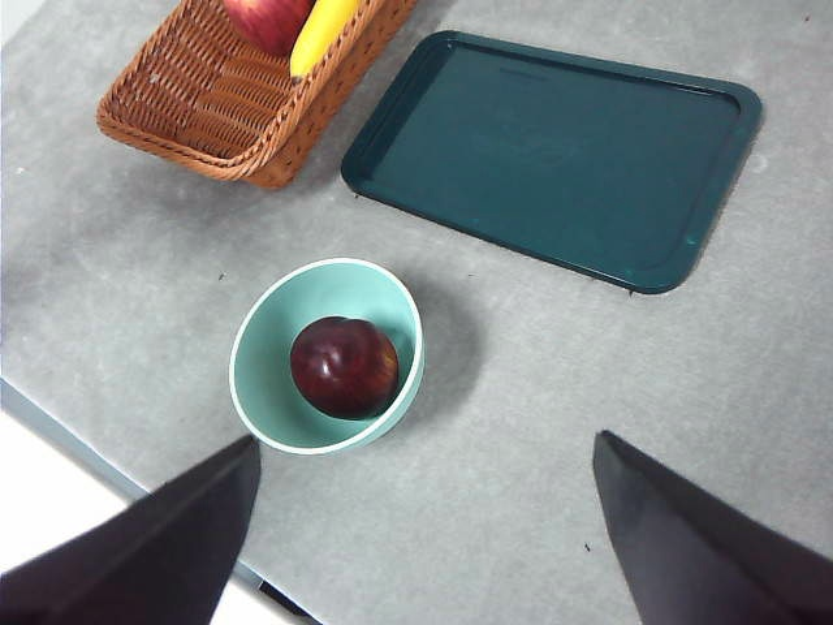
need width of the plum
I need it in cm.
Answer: 6.4 cm
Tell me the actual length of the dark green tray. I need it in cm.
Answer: 27.1 cm
